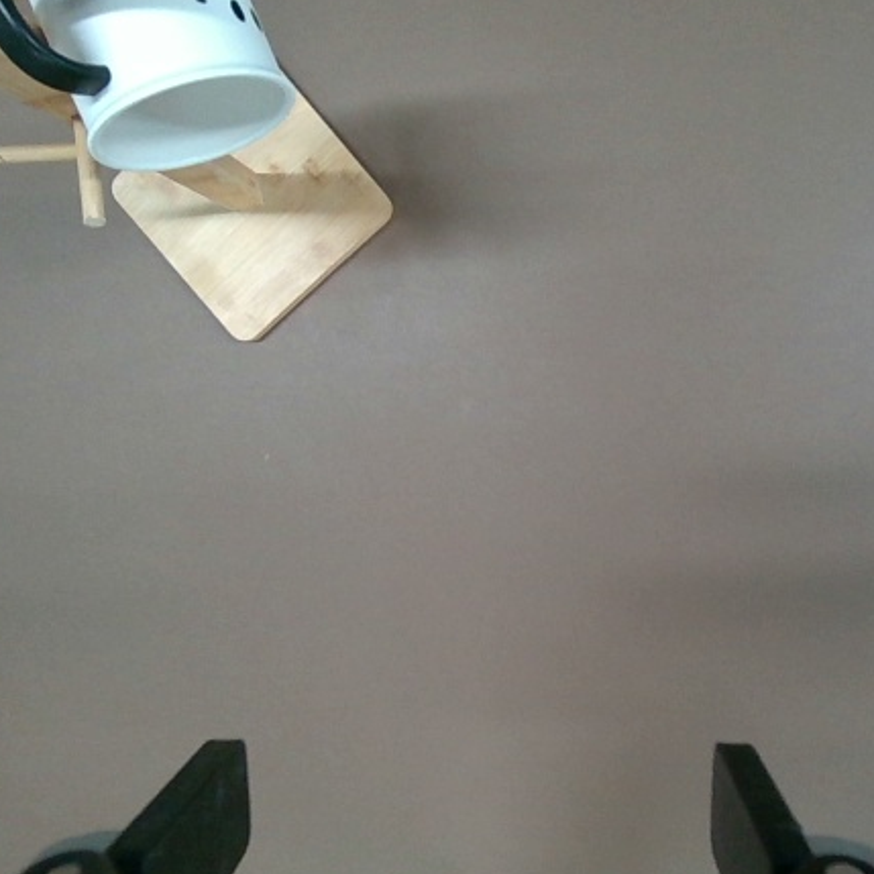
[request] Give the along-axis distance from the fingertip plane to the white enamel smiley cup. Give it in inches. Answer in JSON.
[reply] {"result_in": 6.7}
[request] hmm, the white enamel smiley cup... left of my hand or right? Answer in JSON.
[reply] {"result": "left"}
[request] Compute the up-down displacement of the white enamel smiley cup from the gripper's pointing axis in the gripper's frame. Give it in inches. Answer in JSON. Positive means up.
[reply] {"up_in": 8.4}
